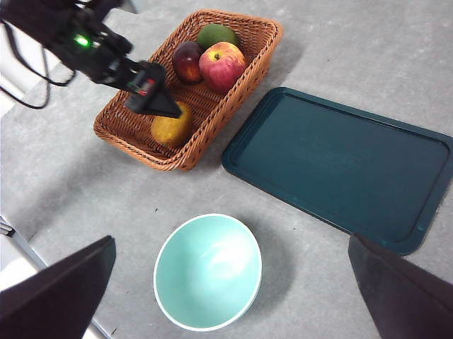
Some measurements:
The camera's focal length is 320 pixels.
- Which way and how far, horizontally and vertically, to line the fingers up with the red apple, in centimetres? Number only. Count right and up as positive.
= [-1.6, +4.4]
- How far should you strafe to line up with the dark teal tray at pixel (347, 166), in centimetres? Number only. Positive means right.
= +14.4
- Where's the dark purple-red fruit relative to the claw, left or right?
= left
- How much farther forward along the gripper's pointing direction is the dark purple-red fruit than the fingertips, in centimetres? Number only.
= 43.0
- Quick check: fingertips to the red apple, along the approach axis, how far, in centimetres? Number only.
= 38.0
